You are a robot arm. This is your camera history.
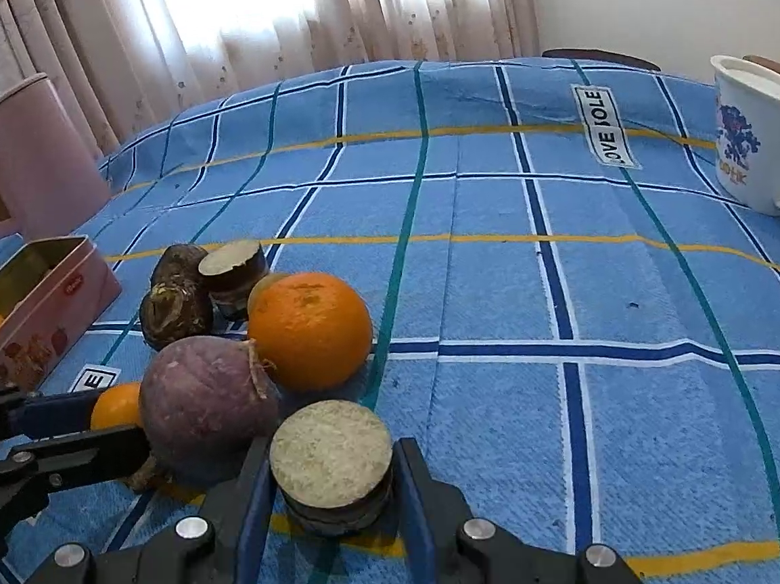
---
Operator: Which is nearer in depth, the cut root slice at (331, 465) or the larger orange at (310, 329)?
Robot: cut root slice
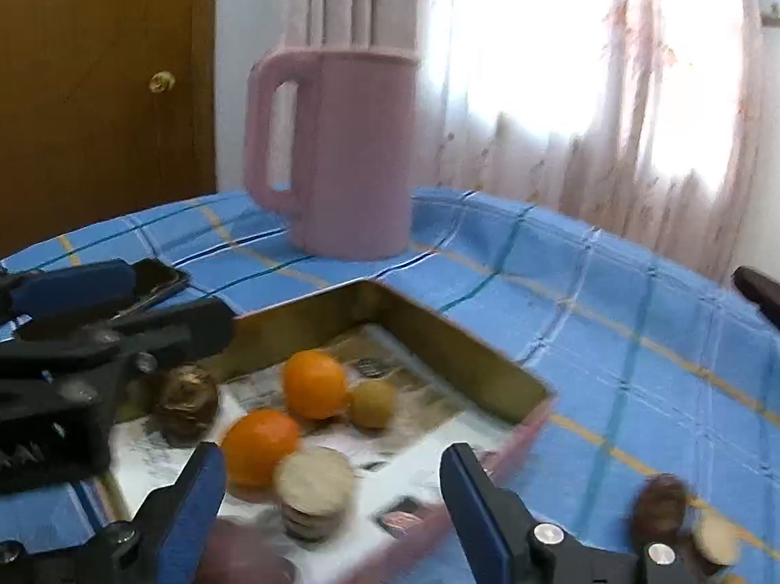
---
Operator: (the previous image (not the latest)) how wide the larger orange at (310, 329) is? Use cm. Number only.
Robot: 4.6
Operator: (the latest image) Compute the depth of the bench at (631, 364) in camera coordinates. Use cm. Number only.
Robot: 27.5
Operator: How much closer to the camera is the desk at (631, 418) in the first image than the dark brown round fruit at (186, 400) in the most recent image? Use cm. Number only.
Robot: 8.9
